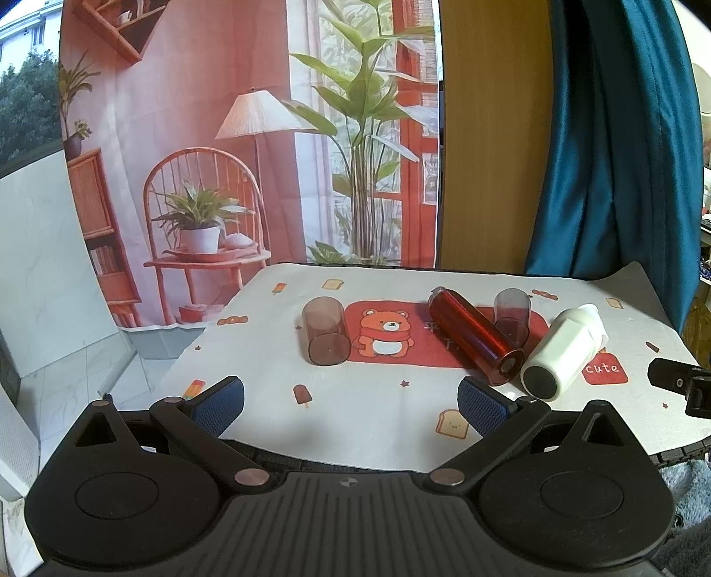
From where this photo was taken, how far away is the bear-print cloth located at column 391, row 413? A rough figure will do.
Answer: About 16 inches
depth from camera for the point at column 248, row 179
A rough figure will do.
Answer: About 34 inches
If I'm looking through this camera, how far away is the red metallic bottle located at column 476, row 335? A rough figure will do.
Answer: About 18 inches
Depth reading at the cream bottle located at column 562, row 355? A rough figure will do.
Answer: About 14 inches
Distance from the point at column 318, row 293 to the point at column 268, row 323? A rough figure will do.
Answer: About 5 inches
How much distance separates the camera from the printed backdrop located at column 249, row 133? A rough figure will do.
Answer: About 31 inches
